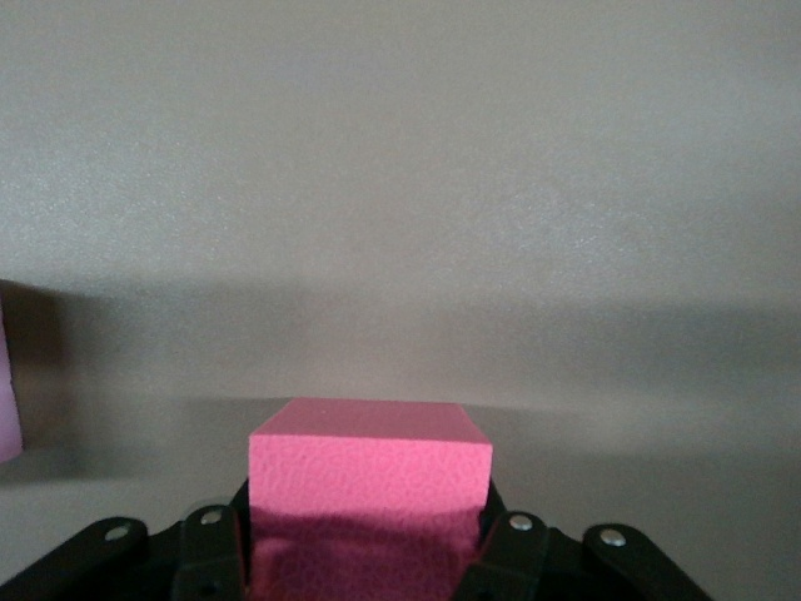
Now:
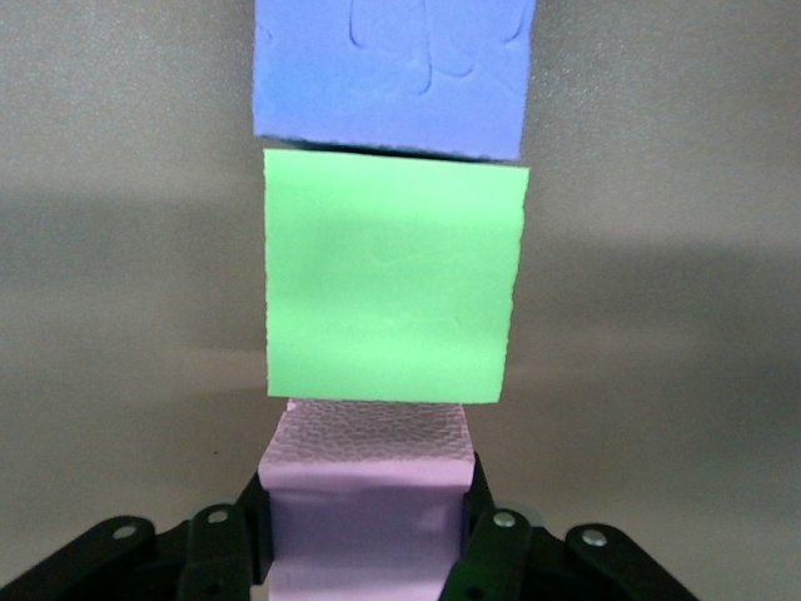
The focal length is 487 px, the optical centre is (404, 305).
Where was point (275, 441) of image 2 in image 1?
moved
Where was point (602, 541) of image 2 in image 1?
on the gripper
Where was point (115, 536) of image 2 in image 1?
on the gripper
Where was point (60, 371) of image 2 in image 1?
out of view
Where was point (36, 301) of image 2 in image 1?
out of view
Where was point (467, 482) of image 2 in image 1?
moved
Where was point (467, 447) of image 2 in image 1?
moved
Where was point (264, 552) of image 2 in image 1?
on the gripper
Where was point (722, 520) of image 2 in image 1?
out of view
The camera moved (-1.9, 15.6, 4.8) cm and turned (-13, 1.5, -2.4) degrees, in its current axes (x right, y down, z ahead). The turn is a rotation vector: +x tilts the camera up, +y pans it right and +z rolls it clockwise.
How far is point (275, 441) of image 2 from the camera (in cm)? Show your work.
Same point in image 1: it moved, so can't triangulate
Depth ≈ 12.7 cm
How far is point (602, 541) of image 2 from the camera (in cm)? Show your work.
Same point in image 1: it moves with the camera, so can't triangulate
Depth ≈ 10.4 cm
